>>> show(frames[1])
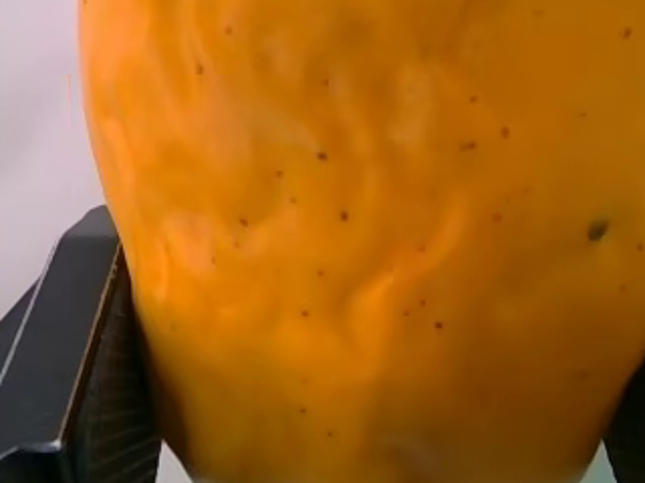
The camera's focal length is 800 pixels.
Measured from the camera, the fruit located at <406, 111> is 5.3 centimetres away.
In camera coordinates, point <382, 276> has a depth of 5.7 centimetres.
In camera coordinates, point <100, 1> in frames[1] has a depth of 5.9 centimetres.
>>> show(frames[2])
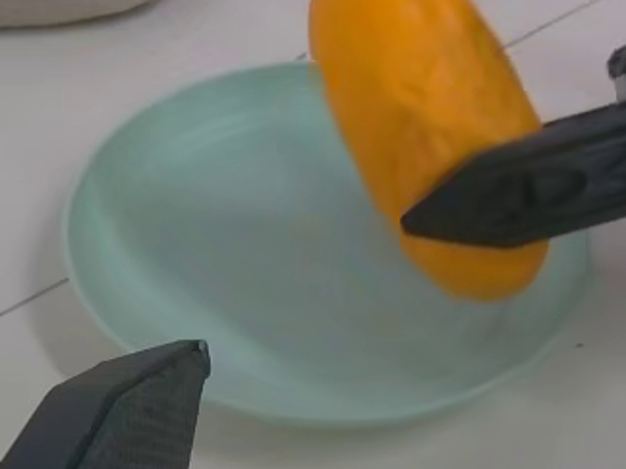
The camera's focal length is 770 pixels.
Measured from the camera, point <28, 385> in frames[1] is 6.1 centimetres away.
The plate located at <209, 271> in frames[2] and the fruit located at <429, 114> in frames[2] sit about 10.6 centimetres from each other.
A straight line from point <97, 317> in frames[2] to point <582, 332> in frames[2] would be 15.8 centimetres long.
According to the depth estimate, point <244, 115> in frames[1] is 5.5 centimetres from the camera.
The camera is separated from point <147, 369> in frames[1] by 7.1 centimetres.
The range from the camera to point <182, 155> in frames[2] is 31.6 centimetres.
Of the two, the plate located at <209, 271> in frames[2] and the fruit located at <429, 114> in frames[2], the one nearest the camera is the fruit.
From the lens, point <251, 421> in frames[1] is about 6.6 centimetres away.
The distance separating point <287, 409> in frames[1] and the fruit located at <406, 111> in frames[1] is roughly 2.5 centimetres.
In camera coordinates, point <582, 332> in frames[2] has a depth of 25.0 centimetres.
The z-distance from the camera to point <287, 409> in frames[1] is 6.3 centimetres.
